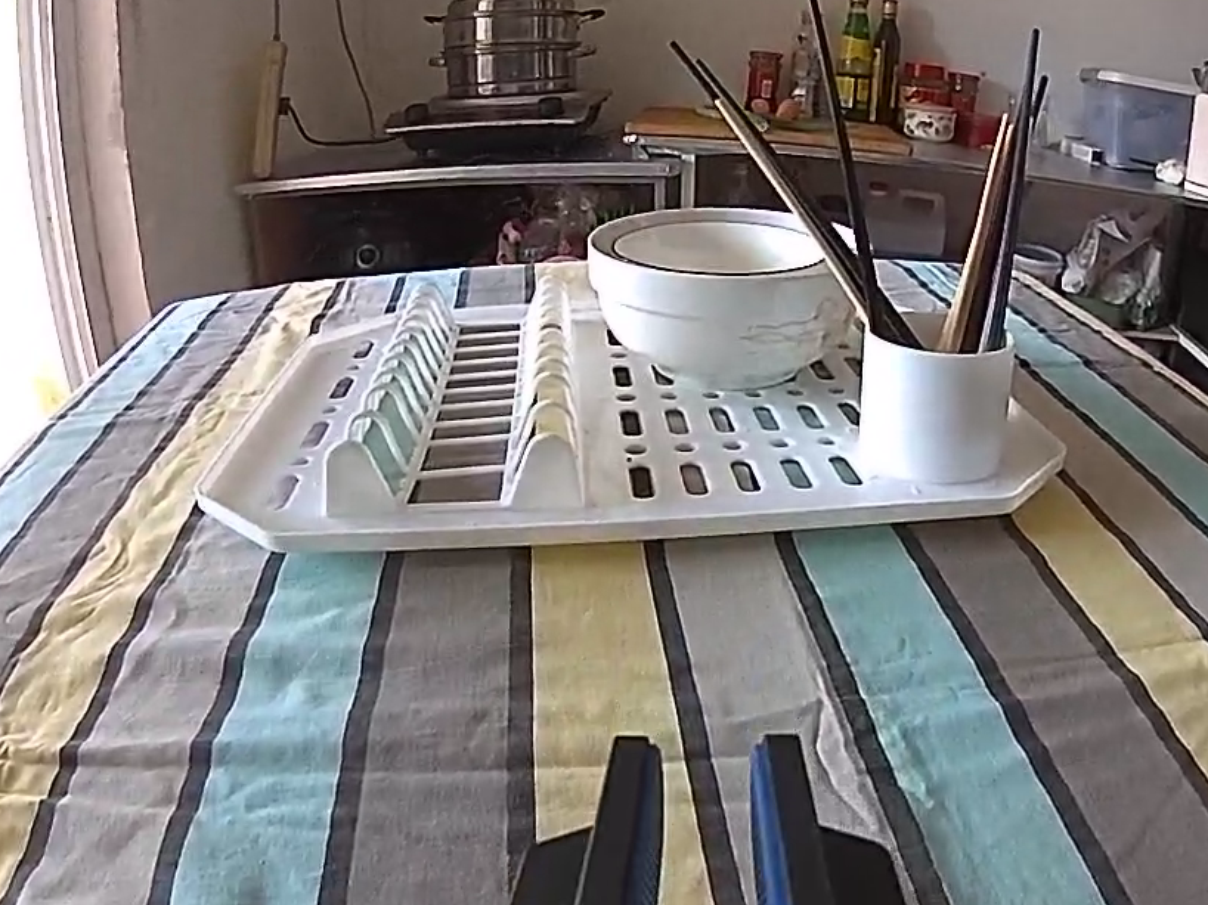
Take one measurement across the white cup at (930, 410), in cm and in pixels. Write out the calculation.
True size: about 6.6 cm
Edges: (860, 404), (1007, 418)
Apparent size = sqrt((1007 - 860)^2 + (418 - 404)^2) = 148 px
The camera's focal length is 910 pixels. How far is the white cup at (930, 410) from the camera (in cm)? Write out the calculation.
Distance = focal length * true size / apparent size = 910 * 6.6 / 148 = 40.6 cm
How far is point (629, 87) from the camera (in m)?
1.642
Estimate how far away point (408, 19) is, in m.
1.559
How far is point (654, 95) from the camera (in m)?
1.646
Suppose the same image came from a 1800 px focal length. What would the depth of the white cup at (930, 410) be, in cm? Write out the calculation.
Distance = focal length * true size / apparent size = 1800 * 6.6 / 148 = 80.3 cm
